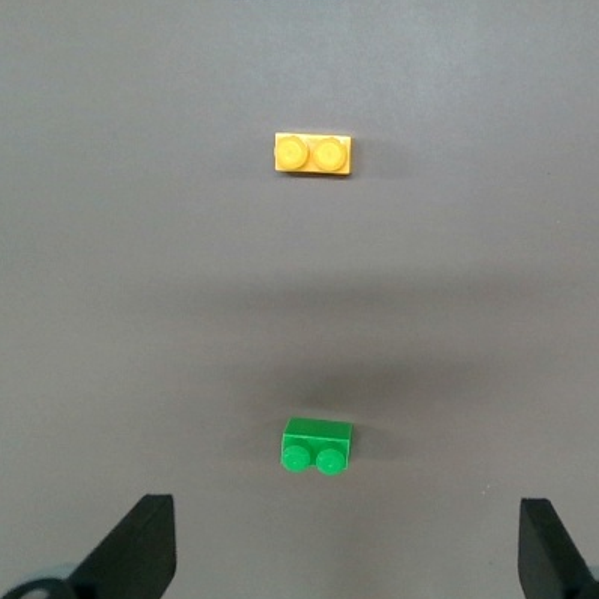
What's the overall length of the yellow block at [300, 151], in cm?
Answer:
6.1 cm
